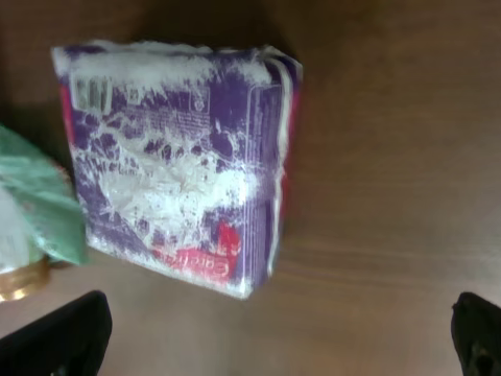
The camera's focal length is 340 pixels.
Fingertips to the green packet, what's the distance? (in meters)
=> 0.251 metres.
